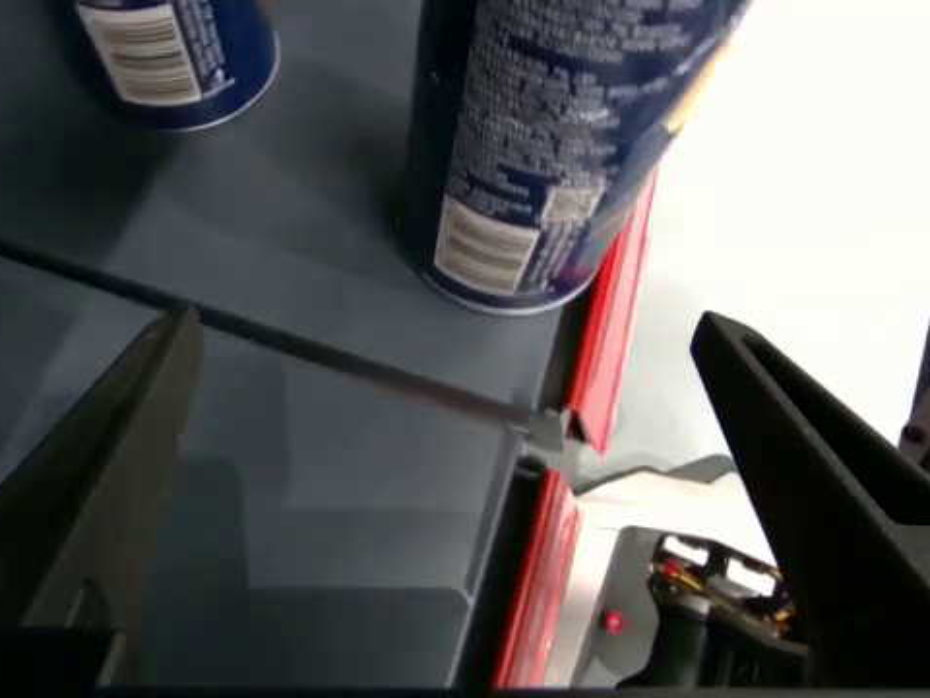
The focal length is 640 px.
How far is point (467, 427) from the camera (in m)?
0.182
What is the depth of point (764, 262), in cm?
111.8
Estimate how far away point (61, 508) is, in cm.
7.8
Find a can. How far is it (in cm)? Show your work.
Location: (179, 66)
Edges: (80, 64), (278, 64)
Size in the image = 278 − 80 = 198 px
Real size ≈ 6.2 cm
Depth = focal length × real size / size in the image = 640 × 6.2 / 198 = 20.0 cm
